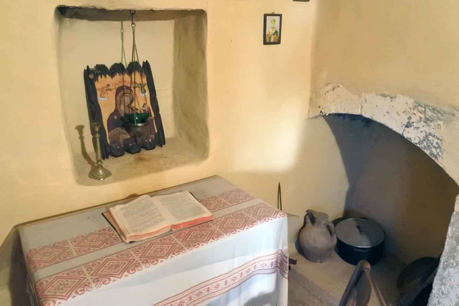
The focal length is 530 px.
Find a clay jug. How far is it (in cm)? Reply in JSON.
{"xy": [317, 236], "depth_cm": 275.3}
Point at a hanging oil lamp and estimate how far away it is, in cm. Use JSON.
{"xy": [136, 87], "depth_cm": 221.9}
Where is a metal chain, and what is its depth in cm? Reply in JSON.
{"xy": [132, 60], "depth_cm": 220.7}
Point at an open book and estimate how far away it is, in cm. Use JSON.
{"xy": [157, 215], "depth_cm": 180.4}
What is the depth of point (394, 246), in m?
2.939
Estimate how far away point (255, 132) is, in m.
2.342
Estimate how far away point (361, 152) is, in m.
3.001
